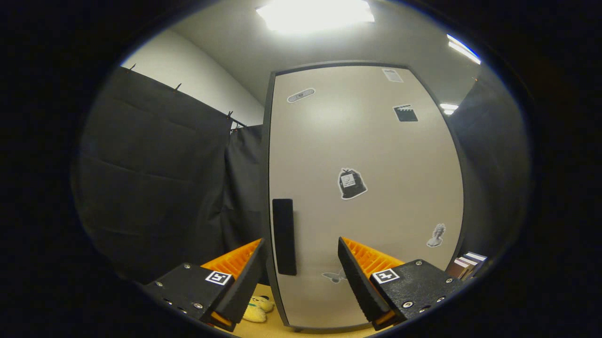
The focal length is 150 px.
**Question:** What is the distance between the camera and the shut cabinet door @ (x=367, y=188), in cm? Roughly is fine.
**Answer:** Approximately 21 centimetres

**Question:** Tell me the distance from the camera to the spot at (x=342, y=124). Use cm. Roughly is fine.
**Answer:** Approximately 24 centimetres

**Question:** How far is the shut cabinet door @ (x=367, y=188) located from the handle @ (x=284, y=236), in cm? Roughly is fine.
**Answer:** Approximately 15 centimetres

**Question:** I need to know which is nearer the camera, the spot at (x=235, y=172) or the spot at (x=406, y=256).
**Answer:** The spot at (x=406, y=256)

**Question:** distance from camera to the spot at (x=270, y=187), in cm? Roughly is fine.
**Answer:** Approximately 25 centimetres

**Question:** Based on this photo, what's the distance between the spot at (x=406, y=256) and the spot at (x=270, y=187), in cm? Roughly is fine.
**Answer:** Approximately 27 centimetres

